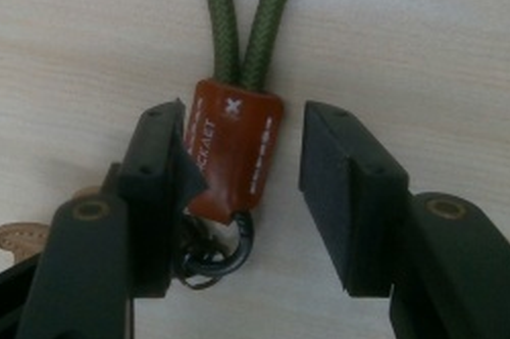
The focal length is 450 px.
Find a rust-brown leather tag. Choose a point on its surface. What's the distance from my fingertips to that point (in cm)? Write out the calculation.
Where the fingertips would meet: at (238, 132), depth ≈ 11.2 cm
Rust-brown leather tag: at (235, 154), depth ≈ 12.2 cm
Ahead = object depth − fingertip depth = 12.2 − 11.2 = 1.0 cm
Right of the fingertips ≈ 0.0 cm
Down from the fingertips ≈ 0.7 cm
Distance = √(ahead² + right² + down²) = √(1.0² + 0.0² + 0.7²) = 1.2 cm
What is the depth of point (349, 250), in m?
0.075
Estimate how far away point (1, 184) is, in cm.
14.8
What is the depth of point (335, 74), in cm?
12.5
